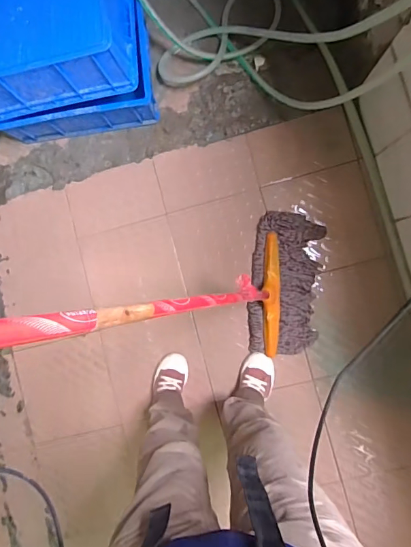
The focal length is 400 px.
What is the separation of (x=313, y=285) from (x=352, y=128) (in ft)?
1.572

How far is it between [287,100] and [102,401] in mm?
1086

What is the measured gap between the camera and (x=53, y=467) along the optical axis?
127.7 centimetres

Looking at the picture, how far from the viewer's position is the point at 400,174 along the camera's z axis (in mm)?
1069

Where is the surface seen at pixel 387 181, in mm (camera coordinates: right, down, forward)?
(510, -262, 1150)

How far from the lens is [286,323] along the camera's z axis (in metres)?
1.214

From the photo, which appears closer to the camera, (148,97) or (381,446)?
(148,97)

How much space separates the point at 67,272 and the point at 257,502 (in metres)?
0.954

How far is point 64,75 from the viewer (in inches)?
37.52

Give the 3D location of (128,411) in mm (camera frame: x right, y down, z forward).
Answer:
(-241, 427, 1271)

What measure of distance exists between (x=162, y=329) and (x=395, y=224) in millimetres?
751

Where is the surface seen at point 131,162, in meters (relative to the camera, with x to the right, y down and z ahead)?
(-0.238, -0.356, 1.261)

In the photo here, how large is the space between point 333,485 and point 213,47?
1343mm

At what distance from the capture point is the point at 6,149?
1.253 m

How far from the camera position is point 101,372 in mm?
1268

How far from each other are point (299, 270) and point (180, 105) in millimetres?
628

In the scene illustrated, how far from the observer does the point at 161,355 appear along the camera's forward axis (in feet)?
4.134

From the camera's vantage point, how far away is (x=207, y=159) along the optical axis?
4.065 ft

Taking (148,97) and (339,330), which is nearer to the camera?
(148,97)

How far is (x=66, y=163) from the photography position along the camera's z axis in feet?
4.108

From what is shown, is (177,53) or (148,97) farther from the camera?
(177,53)
